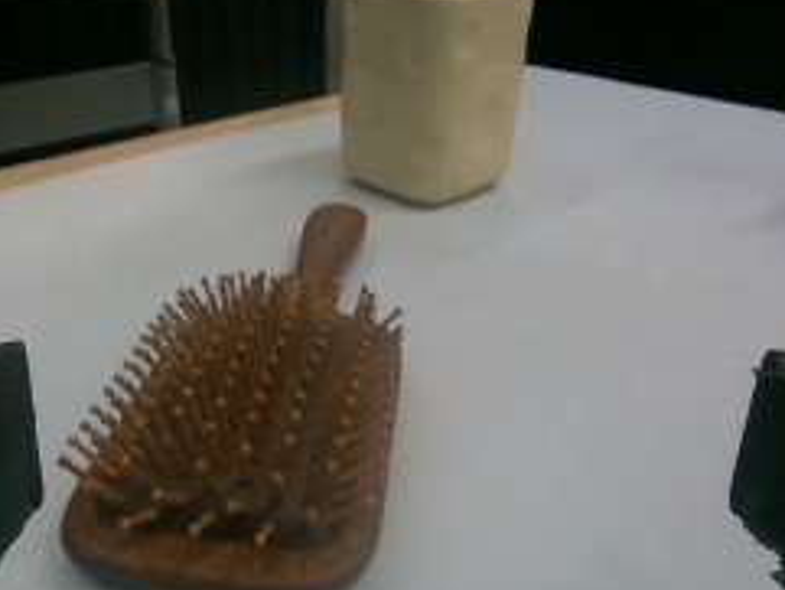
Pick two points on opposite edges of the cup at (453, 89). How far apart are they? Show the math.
Physical size ≈ 9.8 cm
Opposite edges: (343, 86), (519, 92)
Apparent size = √((519 − 343)² + (92 − 86)²) = 176 px
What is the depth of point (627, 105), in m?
0.59
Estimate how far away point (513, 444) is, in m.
0.23
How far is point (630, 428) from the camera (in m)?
0.24
